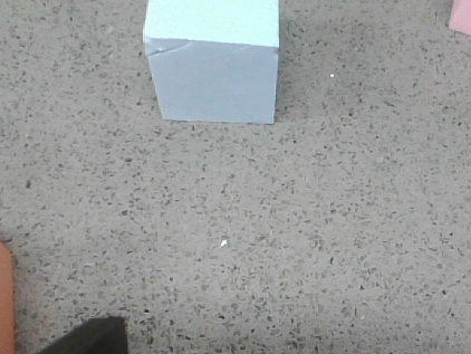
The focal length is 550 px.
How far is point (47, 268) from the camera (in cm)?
25.1
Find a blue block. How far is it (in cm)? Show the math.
Position in the image: (212, 44)
Opposite edges: (146, 51), (278, 51)
Span in the image = 278 − 146 = 132 px
Physical span ≈ 5.9 cm
Depth = focal length × physical span ÷ span in the image = 550 × 5.9 ÷ 132 = 24.6 cm
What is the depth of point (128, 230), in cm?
26.3
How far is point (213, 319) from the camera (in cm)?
25.0
